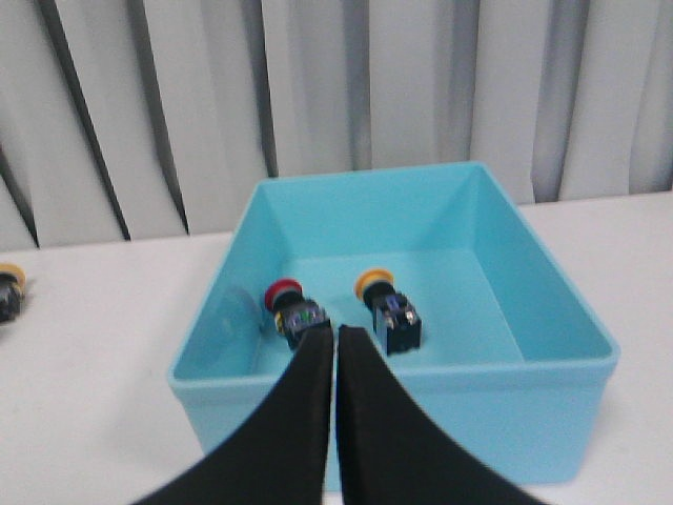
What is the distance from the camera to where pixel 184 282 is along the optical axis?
23.36 inches

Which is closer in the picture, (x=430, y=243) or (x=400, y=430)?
(x=400, y=430)

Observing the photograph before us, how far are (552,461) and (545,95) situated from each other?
0.44m

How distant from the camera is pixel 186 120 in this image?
1.983ft

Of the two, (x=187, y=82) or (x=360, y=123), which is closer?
(x=187, y=82)

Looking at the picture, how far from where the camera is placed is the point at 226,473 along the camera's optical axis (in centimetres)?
6.2

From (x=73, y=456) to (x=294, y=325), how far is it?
18.8cm

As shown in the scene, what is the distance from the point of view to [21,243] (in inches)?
27.60

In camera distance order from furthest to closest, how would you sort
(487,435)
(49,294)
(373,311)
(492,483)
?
(49,294), (373,311), (487,435), (492,483)

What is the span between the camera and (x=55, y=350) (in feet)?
1.63

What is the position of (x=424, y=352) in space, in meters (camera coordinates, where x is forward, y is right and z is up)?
(0.442, 0.078, -0.096)

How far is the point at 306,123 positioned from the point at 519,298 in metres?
0.32

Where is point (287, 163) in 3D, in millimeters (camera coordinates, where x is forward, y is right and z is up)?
(634, -56, 94)

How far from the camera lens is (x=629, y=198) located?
2.201ft

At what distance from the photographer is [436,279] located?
53.7 centimetres

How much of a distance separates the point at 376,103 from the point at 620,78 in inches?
10.85

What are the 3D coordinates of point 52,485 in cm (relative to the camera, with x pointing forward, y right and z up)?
(36.0, -19.4, -16.9)

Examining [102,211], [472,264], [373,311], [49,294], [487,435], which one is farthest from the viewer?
[102,211]

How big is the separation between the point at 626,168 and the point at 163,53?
1.865 feet

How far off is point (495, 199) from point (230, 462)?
1.497ft

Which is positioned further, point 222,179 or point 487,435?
point 222,179

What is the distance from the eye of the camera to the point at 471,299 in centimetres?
50.4

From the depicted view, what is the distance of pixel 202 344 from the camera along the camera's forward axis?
0.33 m
